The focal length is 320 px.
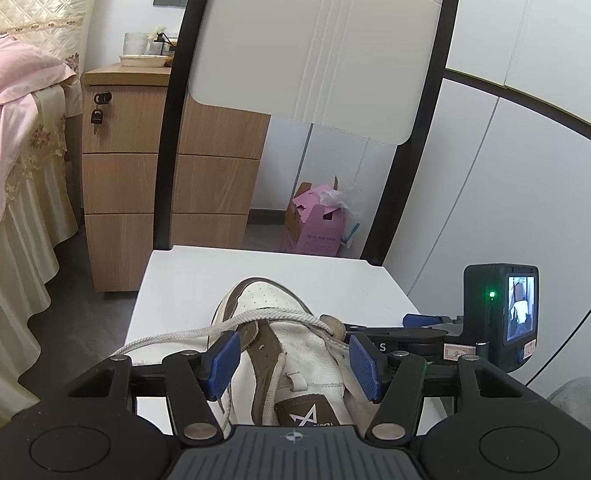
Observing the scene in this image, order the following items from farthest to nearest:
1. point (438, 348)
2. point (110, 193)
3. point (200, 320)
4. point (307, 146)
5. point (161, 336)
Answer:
point (307, 146)
point (110, 193)
point (200, 320)
point (161, 336)
point (438, 348)

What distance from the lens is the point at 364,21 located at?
0.33m

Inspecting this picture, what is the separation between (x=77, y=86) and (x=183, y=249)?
2.364 ft

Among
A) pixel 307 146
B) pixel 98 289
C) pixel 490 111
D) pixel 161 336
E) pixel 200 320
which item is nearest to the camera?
pixel 161 336

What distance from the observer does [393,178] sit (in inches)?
17.80

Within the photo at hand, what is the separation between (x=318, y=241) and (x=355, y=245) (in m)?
0.11

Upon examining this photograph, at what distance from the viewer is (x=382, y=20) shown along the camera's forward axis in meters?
0.33

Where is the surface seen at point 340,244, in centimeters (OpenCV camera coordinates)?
(13.5, 1.1, 95.5)

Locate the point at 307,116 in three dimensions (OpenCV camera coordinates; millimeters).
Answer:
(15, -151, 372)

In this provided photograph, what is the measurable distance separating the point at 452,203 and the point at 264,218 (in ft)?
2.78

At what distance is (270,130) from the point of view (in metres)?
1.14

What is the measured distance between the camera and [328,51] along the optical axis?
338 millimetres

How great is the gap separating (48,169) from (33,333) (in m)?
0.41

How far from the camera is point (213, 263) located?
1.282 feet

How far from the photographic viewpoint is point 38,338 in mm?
578

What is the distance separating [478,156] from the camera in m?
0.55

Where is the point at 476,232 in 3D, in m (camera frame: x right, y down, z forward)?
(0.354, -0.020, 0.558)

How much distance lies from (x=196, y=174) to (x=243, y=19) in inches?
16.48

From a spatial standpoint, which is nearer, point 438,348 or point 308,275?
point 438,348

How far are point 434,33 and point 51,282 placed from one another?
1.07 metres

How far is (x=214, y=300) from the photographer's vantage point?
33.3 cm

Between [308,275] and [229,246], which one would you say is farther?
[229,246]
